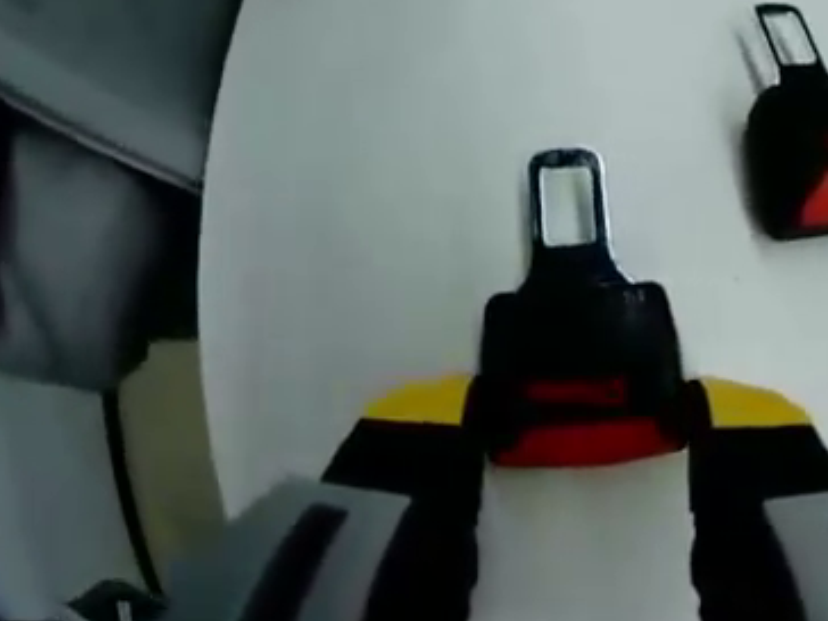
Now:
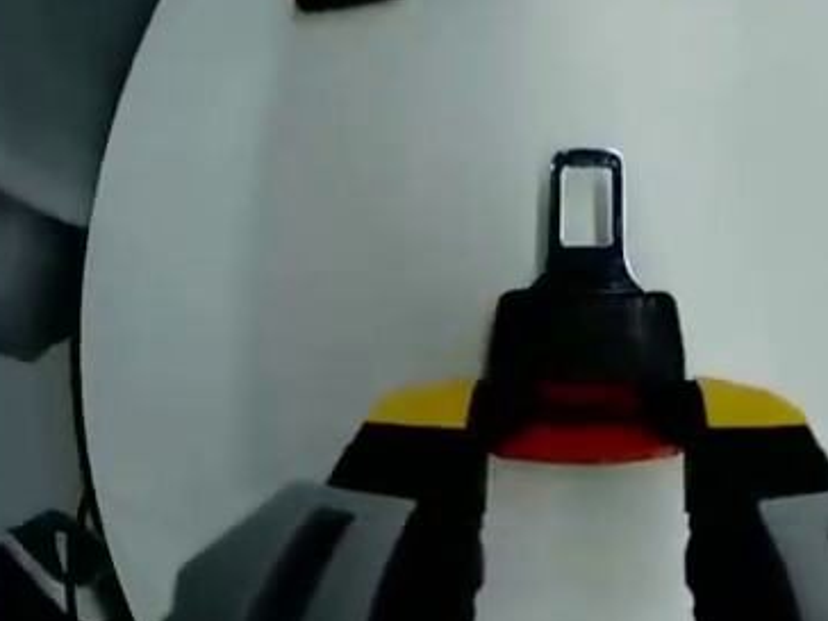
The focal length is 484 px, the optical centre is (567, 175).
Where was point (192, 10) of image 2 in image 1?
out of view
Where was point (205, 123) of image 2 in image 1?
[367, 34]
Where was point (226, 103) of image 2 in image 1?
[389, 14]
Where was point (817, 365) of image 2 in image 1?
out of view
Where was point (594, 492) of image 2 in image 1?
out of view
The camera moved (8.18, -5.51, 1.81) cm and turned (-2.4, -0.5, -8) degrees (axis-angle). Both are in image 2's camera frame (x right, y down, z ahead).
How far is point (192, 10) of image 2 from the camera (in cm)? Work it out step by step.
Same point in image 1: out of view, so can't triangulate
Depth ~ 18.7 cm
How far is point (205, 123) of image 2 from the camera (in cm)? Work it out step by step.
Same point in image 1: (367, 34)
Lens distortion: too large to triangulate
Depth ~ 16.3 cm
